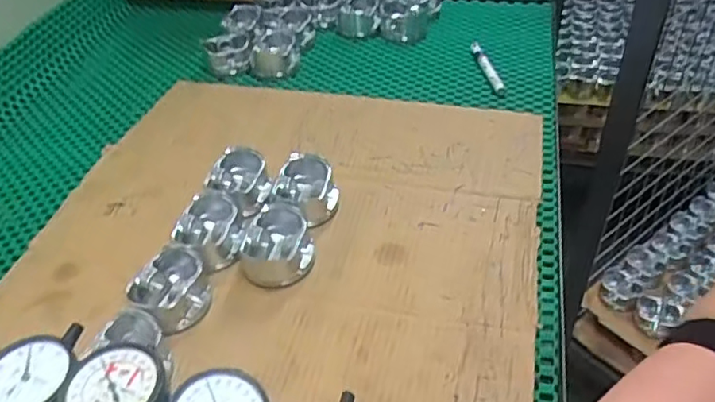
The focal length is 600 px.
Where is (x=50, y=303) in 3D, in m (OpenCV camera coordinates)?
(-0.335, 0.112, 0.648)

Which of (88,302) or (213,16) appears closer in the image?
(88,302)

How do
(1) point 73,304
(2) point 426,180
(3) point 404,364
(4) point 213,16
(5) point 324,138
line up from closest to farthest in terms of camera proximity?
1. (3) point 404,364
2. (1) point 73,304
3. (2) point 426,180
4. (5) point 324,138
5. (4) point 213,16

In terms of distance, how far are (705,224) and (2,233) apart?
57.96 inches

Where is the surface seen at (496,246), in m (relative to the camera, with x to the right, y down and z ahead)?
(0.155, 0.051, 0.661)

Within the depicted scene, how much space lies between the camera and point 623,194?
1200 mm

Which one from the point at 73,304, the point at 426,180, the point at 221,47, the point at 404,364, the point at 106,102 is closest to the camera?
the point at 404,364

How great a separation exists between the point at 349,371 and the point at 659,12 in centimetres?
77.2

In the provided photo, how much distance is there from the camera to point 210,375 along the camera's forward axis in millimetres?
339

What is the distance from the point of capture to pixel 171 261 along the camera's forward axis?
626 millimetres

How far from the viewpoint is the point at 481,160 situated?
0.77 meters

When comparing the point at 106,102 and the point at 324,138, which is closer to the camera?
the point at 324,138

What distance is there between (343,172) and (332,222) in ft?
0.29

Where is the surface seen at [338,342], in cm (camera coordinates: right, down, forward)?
(-1.9, 14.0, 59.3)

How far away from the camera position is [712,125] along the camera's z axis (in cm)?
143.1

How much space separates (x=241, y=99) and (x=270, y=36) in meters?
0.19

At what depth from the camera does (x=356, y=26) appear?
1085 mm

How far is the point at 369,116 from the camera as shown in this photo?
871 mm

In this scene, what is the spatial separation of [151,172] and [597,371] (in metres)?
1.04

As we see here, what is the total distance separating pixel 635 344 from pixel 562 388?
816 millimetres

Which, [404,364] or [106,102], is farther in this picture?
[106,102]

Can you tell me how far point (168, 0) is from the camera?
1.29m

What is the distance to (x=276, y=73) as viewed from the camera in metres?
1.01
